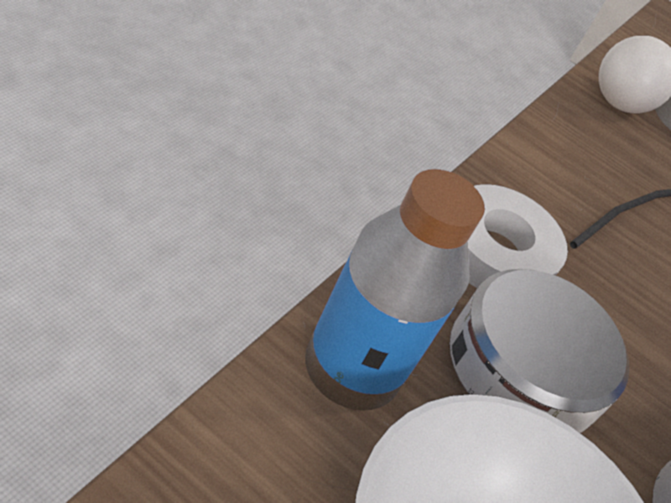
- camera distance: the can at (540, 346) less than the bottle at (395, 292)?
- no
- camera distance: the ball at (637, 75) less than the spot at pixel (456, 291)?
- no
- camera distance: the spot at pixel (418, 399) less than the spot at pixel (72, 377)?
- yes
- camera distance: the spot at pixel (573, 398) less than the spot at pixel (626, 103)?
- yes
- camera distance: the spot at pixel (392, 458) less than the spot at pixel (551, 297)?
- yes
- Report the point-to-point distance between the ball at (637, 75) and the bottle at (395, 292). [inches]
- 14.2 in
